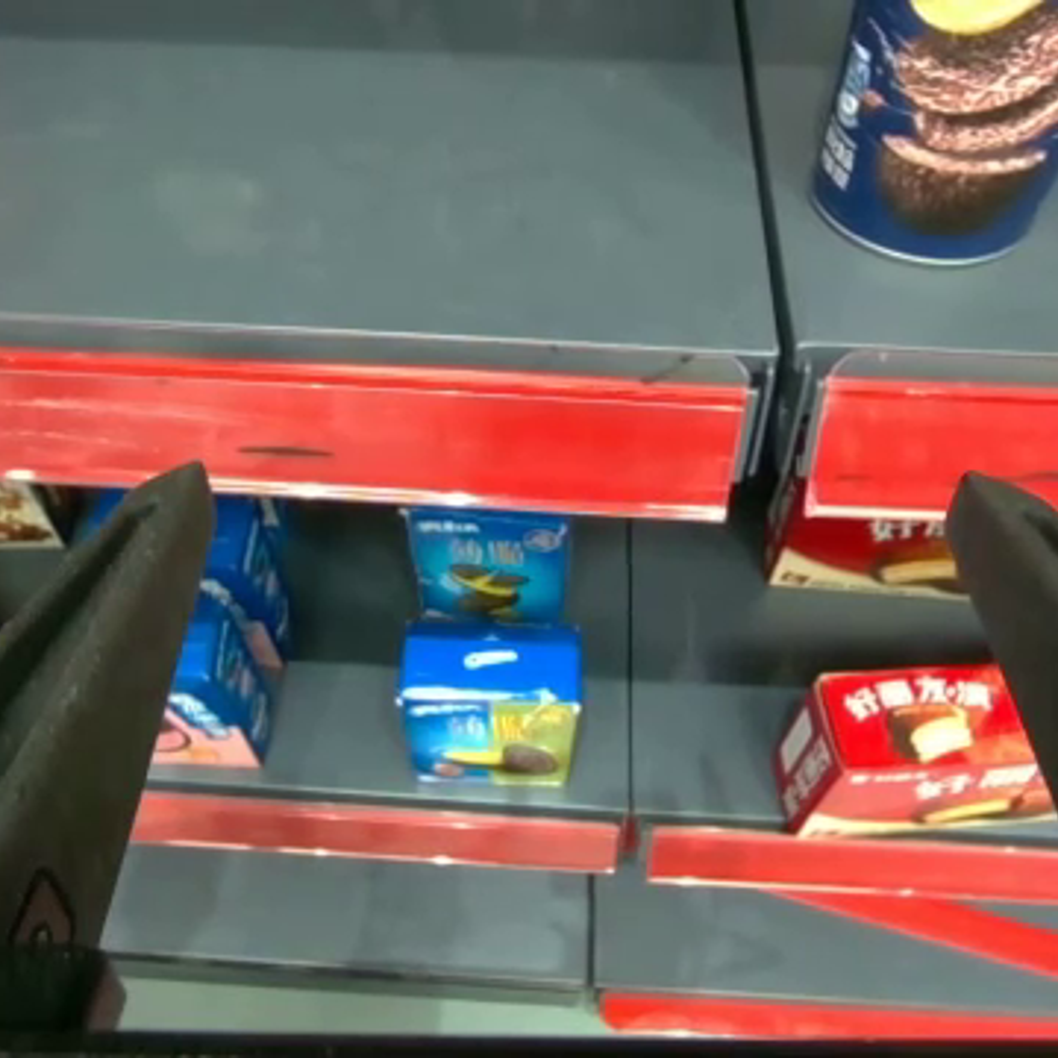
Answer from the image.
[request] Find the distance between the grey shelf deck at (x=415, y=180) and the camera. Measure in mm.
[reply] about 311 mm
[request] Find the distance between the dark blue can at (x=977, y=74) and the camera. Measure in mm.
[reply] about 261 mm
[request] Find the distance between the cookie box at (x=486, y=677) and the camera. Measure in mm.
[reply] about 517 mm
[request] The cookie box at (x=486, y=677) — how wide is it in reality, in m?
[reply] about 0.097 m
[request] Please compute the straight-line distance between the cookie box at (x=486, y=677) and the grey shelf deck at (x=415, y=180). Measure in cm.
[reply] about 28.3 cm
